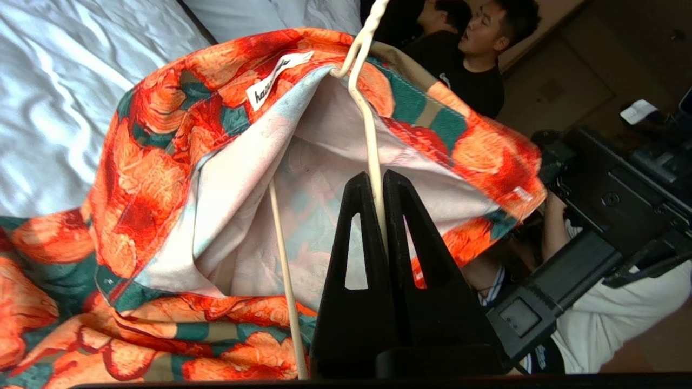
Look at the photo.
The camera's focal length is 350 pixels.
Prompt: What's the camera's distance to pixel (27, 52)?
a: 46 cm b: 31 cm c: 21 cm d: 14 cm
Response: a: 46 cm

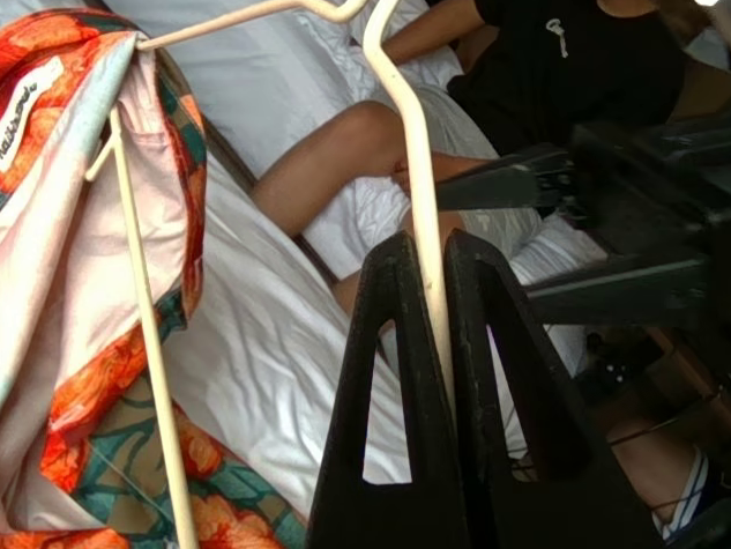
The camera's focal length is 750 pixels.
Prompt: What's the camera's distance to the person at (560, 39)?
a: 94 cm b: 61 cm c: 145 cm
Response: c: 145 cm

